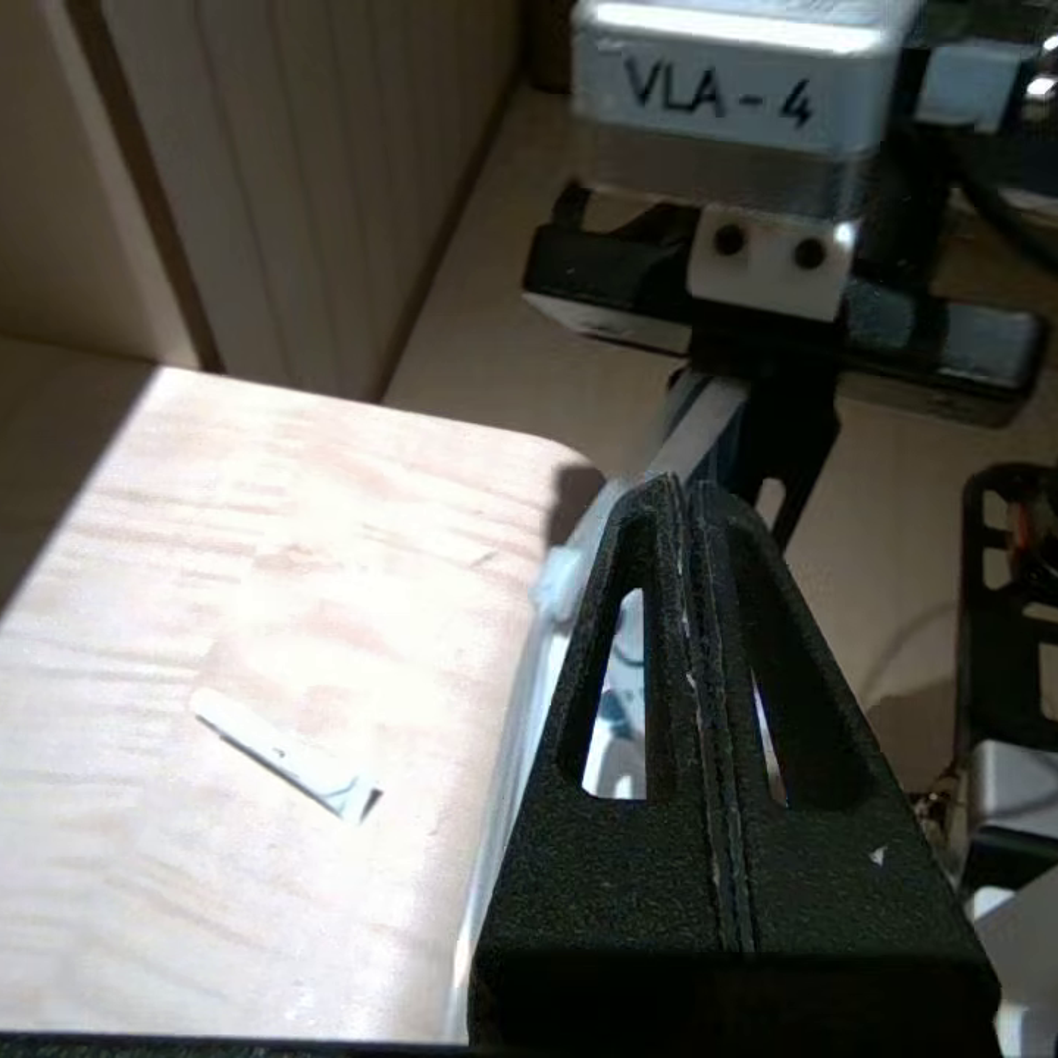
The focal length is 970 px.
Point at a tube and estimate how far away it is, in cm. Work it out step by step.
Location: (282, 753)
Edges: (200, 692), (367, 806)
Span in pixels = sqrt((367 - 200)^2 + (806 - 692)^2) = 202 px
True span: about 7.4 cm
Depth = focal length * true span / span in pixels = 970 * 7.4 / 202 = 35.5 cm
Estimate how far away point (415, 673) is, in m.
0.36
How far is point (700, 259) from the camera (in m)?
0.19
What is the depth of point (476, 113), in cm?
159.5
